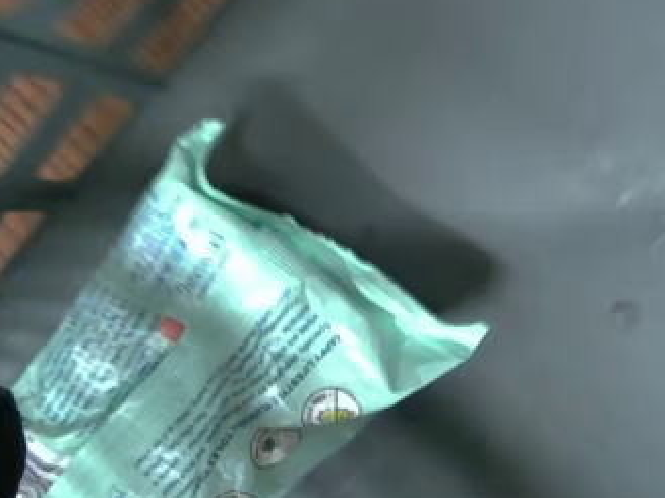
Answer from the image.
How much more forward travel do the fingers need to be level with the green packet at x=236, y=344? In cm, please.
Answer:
4.9 centimetres.
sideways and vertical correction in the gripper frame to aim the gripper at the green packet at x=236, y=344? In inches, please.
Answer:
1.1 inches to the left, 1.0 inches down.
